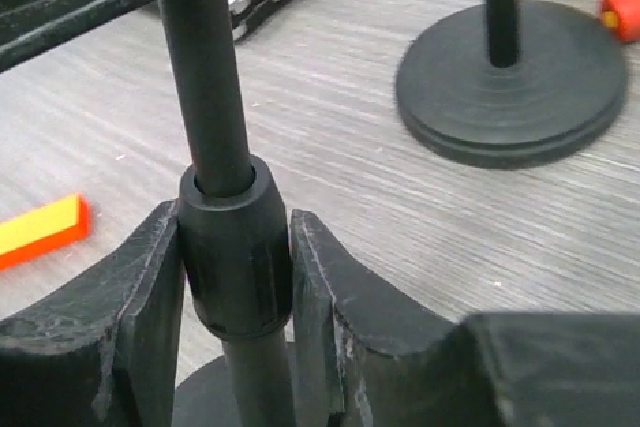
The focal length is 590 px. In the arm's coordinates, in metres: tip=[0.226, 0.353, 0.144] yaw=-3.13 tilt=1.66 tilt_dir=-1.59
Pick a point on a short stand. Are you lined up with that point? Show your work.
Short stand: at (512, 72)
Going straight down, the gripper lands at: (353, 411)
Error right in the image ≈ 0.104 m
Error up in the image ≈ 0.144 m
Image right, in the arm's axes = (cos(yaw), sin(yaw)) = (cos(-3.13), sin(-3.13)) = (-1.000, -0.012)
Image up, in the arm's axes = (-sin(yaw), cos(yaw)) = (0.012, -1.000)
Move = error right * image right + error up * image up = 0.104 * (-1.000, -0.012) + 0.144 * (0.012, -1.000) = (-0.102, -0.145) m
Target = tip + move = (0.226, 0.353) + (-0.102, -0.145) = (0.124, 0.208) m
Distance to move = sqrt((-0.102)^2 + (-0.145)^2) = 0.177 m
Lined up (within 0.02 m)? 0.177 >= 0.02, so no
